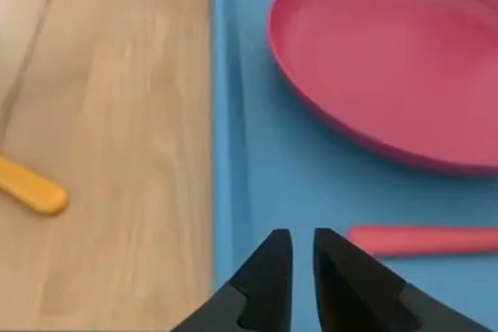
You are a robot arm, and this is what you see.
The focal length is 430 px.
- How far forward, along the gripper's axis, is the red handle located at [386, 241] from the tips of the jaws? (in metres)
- 0.112 metres.
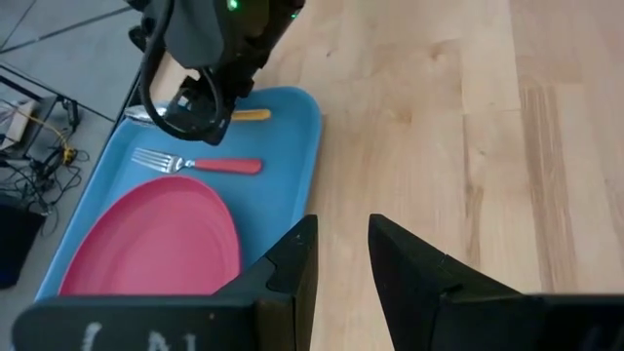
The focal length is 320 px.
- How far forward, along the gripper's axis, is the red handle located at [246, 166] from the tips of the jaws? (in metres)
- 0.253 metres.
